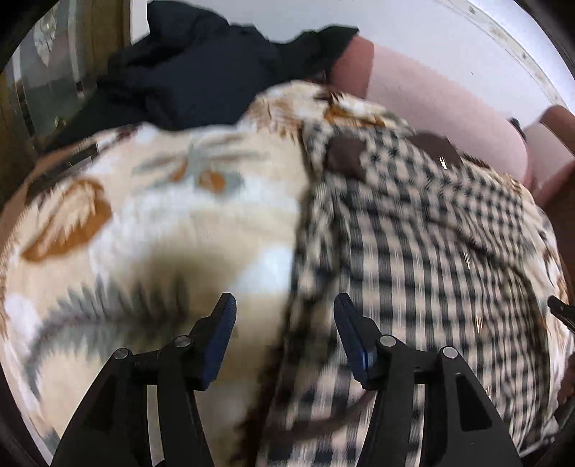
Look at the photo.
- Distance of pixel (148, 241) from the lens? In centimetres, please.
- ~16.2 cm.
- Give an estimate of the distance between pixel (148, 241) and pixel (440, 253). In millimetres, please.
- ~297 mm.
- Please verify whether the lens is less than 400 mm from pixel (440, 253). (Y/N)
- Y.
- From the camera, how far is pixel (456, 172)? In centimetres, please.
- ~28.1 cm.
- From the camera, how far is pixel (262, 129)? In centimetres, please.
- ~28.9 cm.
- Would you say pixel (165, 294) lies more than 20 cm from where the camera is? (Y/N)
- N.
